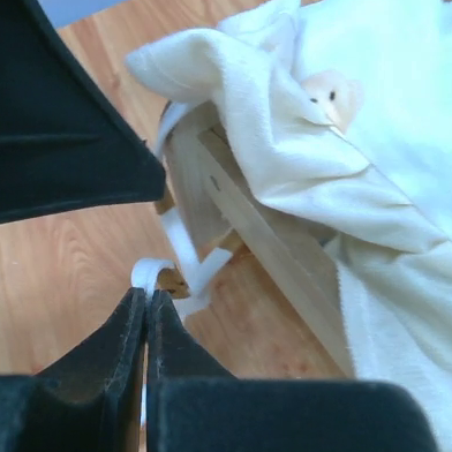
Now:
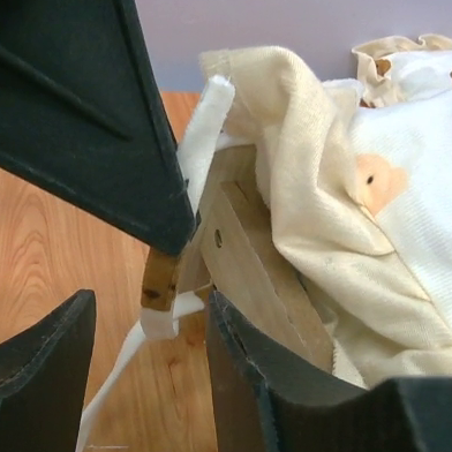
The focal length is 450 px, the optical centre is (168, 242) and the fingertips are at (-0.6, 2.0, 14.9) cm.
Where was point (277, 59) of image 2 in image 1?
[195, 42]
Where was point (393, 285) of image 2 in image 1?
[375, 200]
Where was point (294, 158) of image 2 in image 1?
[245, 126]
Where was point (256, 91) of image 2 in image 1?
[188, 72]
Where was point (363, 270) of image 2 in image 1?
[343, 195]
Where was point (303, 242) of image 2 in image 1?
[283, 188]
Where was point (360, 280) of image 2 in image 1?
[342, 207]
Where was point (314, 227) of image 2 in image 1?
[286, 175]
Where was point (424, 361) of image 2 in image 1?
[417, 263]
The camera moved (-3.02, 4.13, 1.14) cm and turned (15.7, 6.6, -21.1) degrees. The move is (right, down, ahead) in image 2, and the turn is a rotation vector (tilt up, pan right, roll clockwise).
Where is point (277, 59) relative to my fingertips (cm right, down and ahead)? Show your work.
In image 1: (195, 42)
Lens distortion: small
Corrected for the turn = (195, 42) rotated by (-15.7, -6.6, 21.1) degrees = (187, 187)
Parallax in y = 187 - 59 = 128 px
Pixels from centre = 187 - 242 = -55 px
Depth = (focal length · move down - pixels from centre · move ahead) / parallax = (450 · 4.13 - (-55) · 1.14) / 128 = (1858.5 - (-62.7)) / 128 = 1921.2 / 128 = 15.0 cm
Right of the camera = (x - centre x) · depth / focal length = (277 - 168) · 15.0 / 450 = 3.6 cm
Down from the camera = (y - centre y) · depth / focal length = (59 - 242) · 15.0 / 450 = -6.1 cm
Offset = (right, down, depth) - fingertips = (3.6, -6.1, 15.0) - (-0.6, 2.0, 14.9) = (4.2, -8.1, 0.1) cm
If I closed now, would that point be between the fingertips? no
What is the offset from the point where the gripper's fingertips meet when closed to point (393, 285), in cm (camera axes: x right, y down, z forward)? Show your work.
In image 1: (375, 200)
Lens distortion: small
Corrected for the turn = (375, 200) rotated by (-15.7, -6.6, 21.1) degrees = (300, 389)
Parallax in y = 389 - 285 = 104 px
Pixels from centre = 389 - 242 = 147 px
Depth = (focal length · move down - pixels from centre · move ahead) / parallax = (450 · 4.13 - 147 · 1.14) / 104 = (1858.5 - 167.58) / 104 = 1690.92 / 104 = 16.3 cm
Right of the camera = (x - centre x) · depth / focal length = (393 - 168) · 16.3 / 450 = 8.2 cm
Down from the camera = (y - centre y) · depth / focal length = (285 - 242) · 16.3 / 450 = 1.6 cm
Offset = (right, down, depth) - fingertips = (8.2, 1.6, 16.3) - (-0.6, 2.0, 14.9) = (8.8, -0.4, 1.4) cm
If I closed now, would that point be between the fingertips? no
